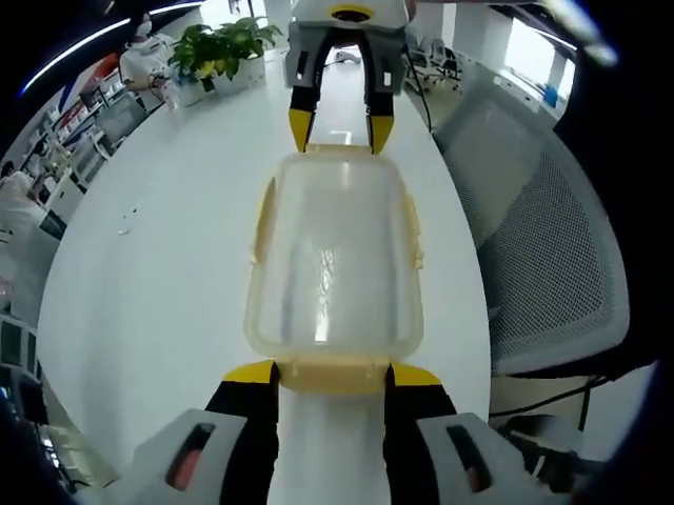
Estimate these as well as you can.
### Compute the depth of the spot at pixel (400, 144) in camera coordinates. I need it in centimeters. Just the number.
34.9

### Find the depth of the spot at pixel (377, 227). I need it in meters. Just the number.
0.196

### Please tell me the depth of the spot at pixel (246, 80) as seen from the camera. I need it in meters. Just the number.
0.527

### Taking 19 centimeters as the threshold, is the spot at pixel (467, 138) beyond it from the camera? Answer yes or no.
yes

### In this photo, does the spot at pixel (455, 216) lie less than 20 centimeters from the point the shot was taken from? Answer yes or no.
no

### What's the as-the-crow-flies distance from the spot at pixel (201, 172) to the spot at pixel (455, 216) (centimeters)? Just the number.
43.6

